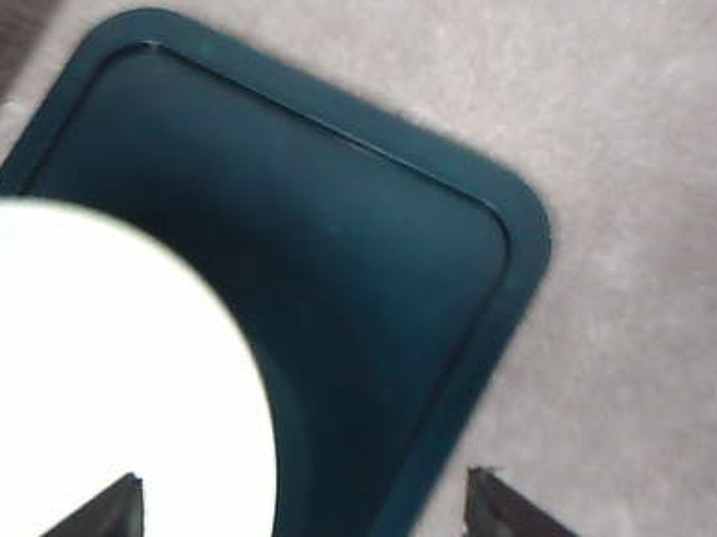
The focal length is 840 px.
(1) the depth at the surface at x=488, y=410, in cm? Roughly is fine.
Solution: 24 cm
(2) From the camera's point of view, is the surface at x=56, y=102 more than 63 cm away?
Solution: No
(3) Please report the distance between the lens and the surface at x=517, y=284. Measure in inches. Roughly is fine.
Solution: 9 in
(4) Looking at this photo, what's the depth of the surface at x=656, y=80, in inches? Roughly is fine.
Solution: 10 in
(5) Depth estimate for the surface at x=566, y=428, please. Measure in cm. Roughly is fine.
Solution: 24 cm
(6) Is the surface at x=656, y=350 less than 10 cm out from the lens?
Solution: No
